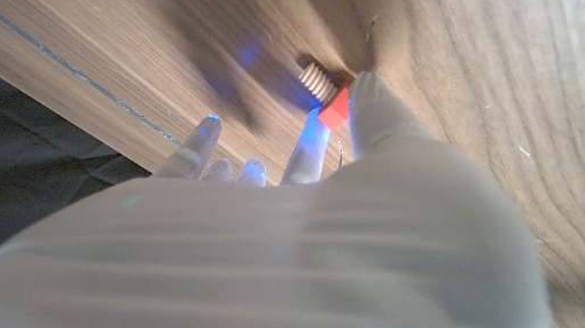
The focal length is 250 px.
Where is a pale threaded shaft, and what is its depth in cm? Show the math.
Pixel: (314, 78)
Edge pixels: (305, 69), (331, 98)
Apparent size = sqrt((331 - 305)**2 + (98 - 69)**2) = 39 px
Actual size ~ 2.1 cm
Depth = focal length * actual size / apparent size = 250 * 2.1 / 39 = 13.5 cm
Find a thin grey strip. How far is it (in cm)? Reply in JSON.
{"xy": [29, 37], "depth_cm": 25.9}
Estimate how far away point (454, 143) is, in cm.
15.1
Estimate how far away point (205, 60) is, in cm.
17.9
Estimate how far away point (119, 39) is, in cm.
20.0
